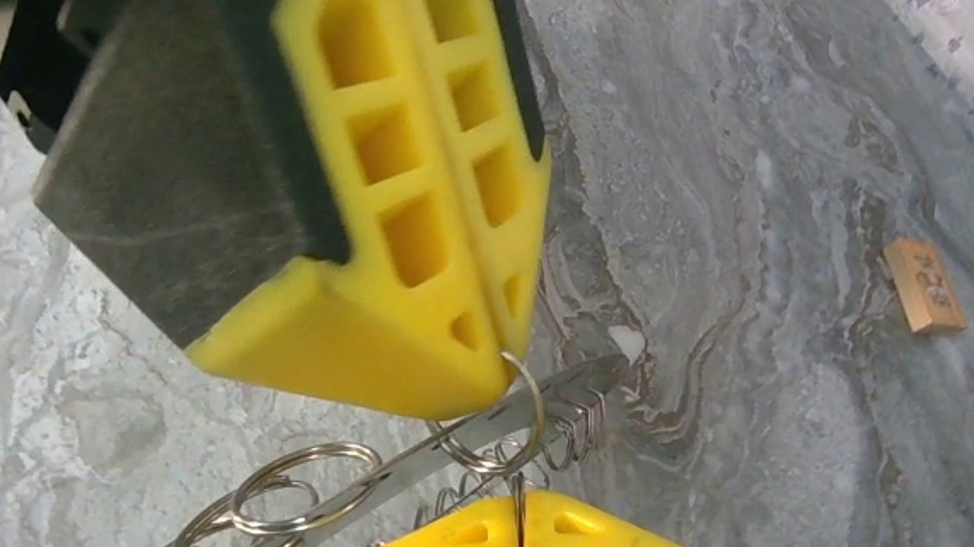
**What is the longest measurement of the small wooden tag located at (x=932, y=307), in mm?**
60

